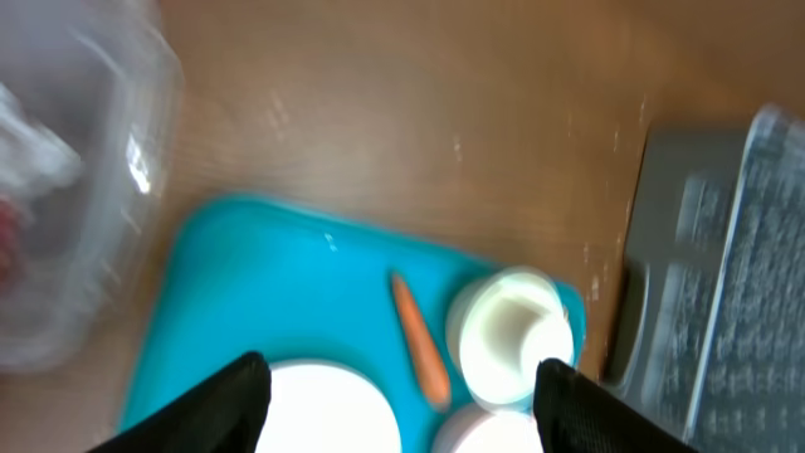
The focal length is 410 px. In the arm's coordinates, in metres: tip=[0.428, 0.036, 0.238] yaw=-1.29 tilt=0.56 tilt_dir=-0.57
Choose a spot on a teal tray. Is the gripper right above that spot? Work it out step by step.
Teal tray: pixel (274, 290)
Where the gripper would land: (267, 242)
Offset right in the image ~ 0.005 m
Offset up in the image ~ -0.038 m
Image right, in the arm's axes = (cos(yaw), sin(yaw)) = (cos(-1.29), sin(-1.29)) = (0.277, -0.961)
Image up, in the arm's axes = (-sin(yaw), cos(yaw)) = (0.961, 0.277)
Move = offset right * image right + offset up * image up = 0.005 * (0.277, -0.961) + (-0.038) * (0.961, 0.277) = (-0.035, -0.015) m
Target = tip + move = (0.428, 0.036) + (-0.035, -0.015) = (0.393, 0.021) m
Length of the move = sqrt((-0.035)**2 + (-0.015)**2) = 0.038 m
Lined up (within 0.02 m)? 0.038 >= 0.02, so no
